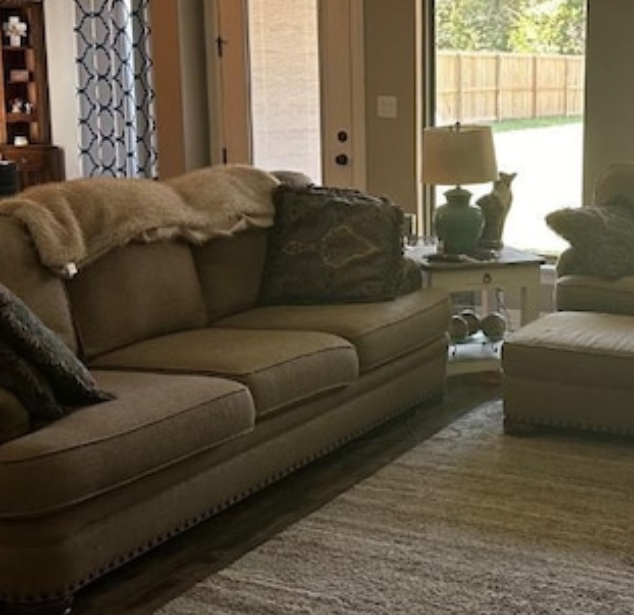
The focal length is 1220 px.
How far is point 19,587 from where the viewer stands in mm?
3153

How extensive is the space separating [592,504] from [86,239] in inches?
74.7

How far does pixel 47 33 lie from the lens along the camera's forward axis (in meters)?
9.25

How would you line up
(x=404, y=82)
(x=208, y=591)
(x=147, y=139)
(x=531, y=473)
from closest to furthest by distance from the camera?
(x=208, y=591)
(x=531, y=473)
(x=404, y=82)
(x=147, y=139)

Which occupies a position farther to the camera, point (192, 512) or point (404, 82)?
point (404, 82)

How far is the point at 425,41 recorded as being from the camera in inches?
261

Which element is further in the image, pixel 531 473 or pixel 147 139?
pixel 147 139

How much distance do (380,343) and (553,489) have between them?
86cm

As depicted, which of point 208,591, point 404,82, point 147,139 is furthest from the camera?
point 147,139

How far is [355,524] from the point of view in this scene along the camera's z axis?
12.4ft

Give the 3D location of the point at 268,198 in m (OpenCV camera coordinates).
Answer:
(-0.20, -0.45, 5.05)

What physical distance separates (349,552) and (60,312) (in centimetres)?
123

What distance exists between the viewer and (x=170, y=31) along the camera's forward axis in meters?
6.84

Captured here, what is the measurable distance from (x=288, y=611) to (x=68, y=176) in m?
6.78

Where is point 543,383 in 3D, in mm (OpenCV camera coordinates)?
(849, 286, 4576)

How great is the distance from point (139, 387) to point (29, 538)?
0.64 metres

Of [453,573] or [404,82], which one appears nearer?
[453,573]

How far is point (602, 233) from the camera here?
5349 mm

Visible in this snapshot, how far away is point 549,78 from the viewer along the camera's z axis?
21.2 ft

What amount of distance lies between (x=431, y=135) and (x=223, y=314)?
1.34m

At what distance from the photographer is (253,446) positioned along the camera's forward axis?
3.88 meters

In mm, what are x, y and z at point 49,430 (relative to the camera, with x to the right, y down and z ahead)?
(-697, 321, 3183)

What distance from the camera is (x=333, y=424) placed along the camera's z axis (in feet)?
14.2
